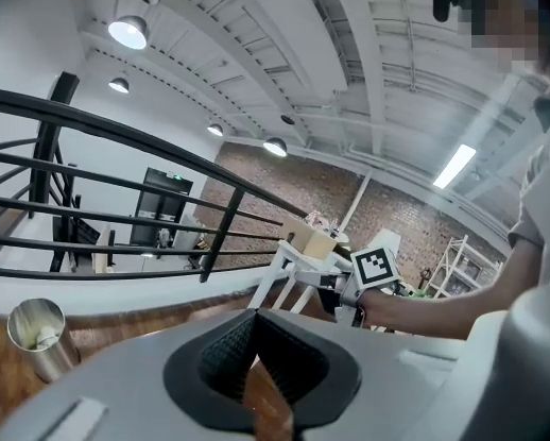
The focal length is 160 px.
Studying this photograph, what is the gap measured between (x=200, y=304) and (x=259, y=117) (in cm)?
498.6

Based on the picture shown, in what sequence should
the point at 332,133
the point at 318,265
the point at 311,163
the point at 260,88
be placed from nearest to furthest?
the point at 318,265
the point at 260,88
the point at 332,133
the point at 311,163

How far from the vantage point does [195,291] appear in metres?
1.093

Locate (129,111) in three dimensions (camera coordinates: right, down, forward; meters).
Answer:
(-4.156, -3.380, 3.129)

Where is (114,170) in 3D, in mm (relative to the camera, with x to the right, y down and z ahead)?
(-4959, -1698, 3529)

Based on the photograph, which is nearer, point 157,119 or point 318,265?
point 318,265

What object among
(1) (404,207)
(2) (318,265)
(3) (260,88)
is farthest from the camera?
(1) (404,207)

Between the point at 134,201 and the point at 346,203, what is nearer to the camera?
the point at 346,203

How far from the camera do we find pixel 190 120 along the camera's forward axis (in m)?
4.784

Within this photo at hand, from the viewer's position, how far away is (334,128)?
2901 mm

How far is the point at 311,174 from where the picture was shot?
163.62 inches

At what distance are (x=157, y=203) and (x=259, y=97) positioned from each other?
5.208 m

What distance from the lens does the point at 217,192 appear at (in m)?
5.999

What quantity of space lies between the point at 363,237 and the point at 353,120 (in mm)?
2286

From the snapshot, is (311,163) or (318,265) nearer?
(318,265)

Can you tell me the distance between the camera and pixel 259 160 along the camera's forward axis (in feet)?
16.932

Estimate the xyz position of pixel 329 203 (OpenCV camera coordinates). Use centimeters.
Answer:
(130.6, -41.1, 380.1)

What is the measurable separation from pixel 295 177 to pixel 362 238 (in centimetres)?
229.4

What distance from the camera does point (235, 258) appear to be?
4973 millimetres

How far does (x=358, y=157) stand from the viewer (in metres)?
3.251

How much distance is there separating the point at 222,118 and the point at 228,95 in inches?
84.34

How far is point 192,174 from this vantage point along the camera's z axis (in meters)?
5.903

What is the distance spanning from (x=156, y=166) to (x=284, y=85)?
479.4cm
